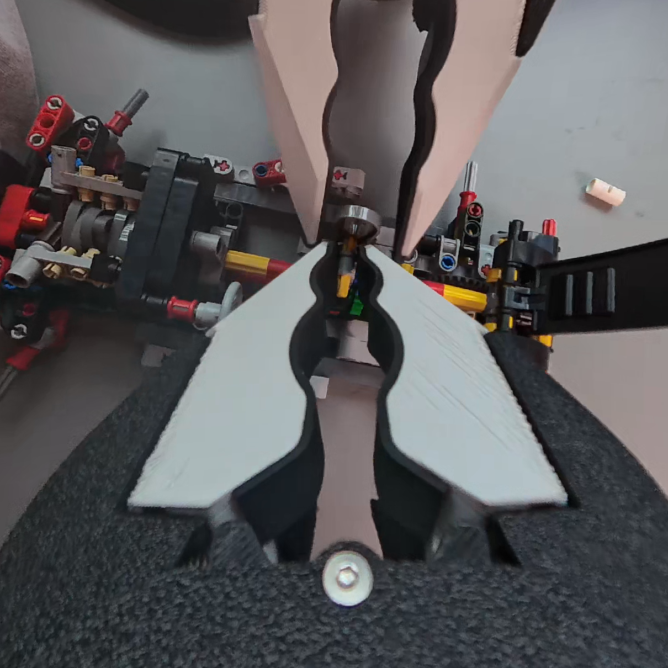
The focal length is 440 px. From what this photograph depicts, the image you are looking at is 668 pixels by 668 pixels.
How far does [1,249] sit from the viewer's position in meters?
0.165

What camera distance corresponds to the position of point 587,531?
0.203 ft

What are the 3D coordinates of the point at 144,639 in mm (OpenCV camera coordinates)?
(-19, 31, 51)

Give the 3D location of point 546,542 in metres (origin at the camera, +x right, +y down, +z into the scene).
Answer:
(0.029, 0.027, 0.061)

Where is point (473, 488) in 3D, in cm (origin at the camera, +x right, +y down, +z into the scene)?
(2.1, 2.2, 6.7)

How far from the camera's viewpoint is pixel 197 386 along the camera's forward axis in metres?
0.085

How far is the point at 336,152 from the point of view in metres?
0.201

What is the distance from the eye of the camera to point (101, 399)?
7.28 inches

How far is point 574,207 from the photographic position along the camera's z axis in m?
0.207

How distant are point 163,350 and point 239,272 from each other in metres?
0.044

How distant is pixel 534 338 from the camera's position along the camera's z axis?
144mm

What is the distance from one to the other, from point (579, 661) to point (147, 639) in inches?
1.76

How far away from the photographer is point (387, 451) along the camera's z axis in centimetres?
7.4

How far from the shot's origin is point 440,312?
0.101 meters
